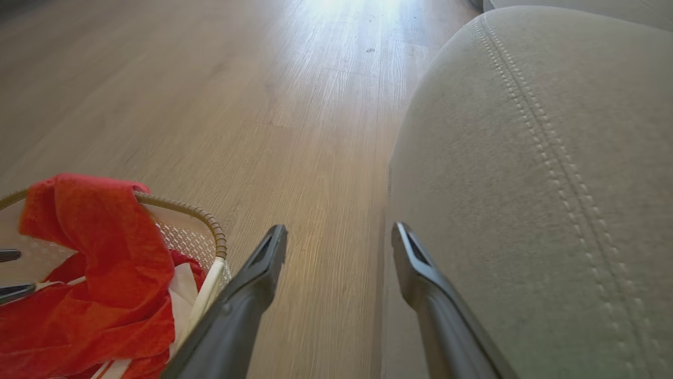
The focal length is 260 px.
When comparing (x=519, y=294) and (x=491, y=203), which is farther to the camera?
(x=491, y=203)

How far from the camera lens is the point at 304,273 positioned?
0.43 meters

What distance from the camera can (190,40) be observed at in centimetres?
86.4

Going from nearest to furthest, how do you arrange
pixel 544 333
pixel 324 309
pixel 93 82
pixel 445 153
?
pixel 544 333 → pixel 445 153 → pixel 324 309 → pixel 93 82

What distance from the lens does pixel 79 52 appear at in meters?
0.78

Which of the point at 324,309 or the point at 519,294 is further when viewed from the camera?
the point at 324,309

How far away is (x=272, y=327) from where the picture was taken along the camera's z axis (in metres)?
0.38

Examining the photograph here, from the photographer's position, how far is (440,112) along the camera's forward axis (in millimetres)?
229

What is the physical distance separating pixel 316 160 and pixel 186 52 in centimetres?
61.9

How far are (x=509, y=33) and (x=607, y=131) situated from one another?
0.13 meters

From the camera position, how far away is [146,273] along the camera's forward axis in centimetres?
31.3

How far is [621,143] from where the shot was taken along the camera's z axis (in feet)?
0.37

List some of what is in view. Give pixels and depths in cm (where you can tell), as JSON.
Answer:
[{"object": "large grey fabric-upholstered seat", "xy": [526, 168], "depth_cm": 13.1}, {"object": "pale glare", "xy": [347, 7]}, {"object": "grey-brown wood-look plank floor", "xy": [221, 94], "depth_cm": 69.9}]

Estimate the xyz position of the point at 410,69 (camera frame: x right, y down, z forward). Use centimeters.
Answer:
(24.6, -39.6, 85.7)

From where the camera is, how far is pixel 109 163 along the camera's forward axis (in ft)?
1.75

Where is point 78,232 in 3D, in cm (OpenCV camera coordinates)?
(-29.8, 5.0, 29.1)

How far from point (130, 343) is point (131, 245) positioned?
0.353 feet

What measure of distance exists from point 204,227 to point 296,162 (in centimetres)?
29.9
